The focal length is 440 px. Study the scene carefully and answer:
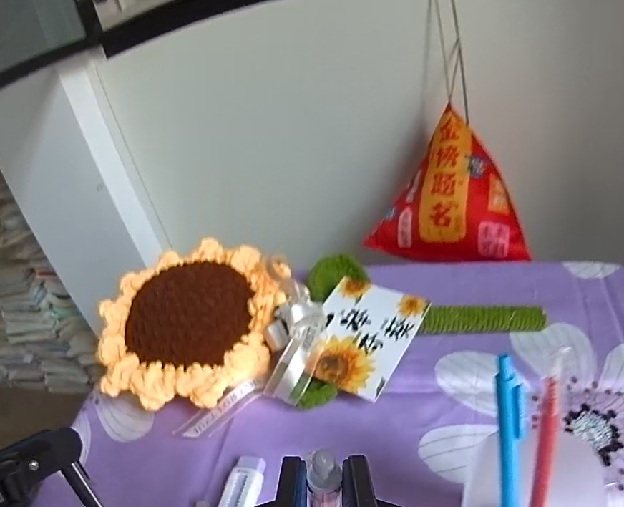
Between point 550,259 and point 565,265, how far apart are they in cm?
25.6

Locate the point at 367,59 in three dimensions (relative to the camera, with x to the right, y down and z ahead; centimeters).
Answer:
(7.0, -26.1, 54.5)

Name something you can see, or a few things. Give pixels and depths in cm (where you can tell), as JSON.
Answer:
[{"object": "red pen", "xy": [544, 438]}, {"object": "crochet sunflower", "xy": [190, 324], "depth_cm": 36.5}, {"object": "grey cap", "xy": [323, 470]}, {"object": "red pouch", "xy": [451, 202], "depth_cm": 49.0}, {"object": "frosted white pen cup", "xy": [530, 503]}, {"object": "green knitted strip", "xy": [484, 319], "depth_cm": 35.8}]

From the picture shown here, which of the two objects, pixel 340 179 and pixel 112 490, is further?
pixel 340 179

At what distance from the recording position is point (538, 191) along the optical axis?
1.941 feet

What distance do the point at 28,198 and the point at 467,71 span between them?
740 millimetres

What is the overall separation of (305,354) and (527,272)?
0.830 ft

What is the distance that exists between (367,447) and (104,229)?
59.8 centimetres

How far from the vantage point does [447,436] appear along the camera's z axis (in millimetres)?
289

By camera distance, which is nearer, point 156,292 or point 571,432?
point 571,432

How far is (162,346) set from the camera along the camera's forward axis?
36.1 cm

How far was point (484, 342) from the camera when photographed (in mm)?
356

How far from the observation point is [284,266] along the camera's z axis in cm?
40.5

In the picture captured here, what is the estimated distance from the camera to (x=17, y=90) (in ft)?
1.844

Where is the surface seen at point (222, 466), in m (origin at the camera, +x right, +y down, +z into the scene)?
(-0.071, 0.163, 0.309)

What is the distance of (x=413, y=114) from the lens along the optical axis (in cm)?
57.5

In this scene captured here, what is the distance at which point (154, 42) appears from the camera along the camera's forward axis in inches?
22.50

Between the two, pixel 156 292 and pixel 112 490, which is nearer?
pixel 112 490
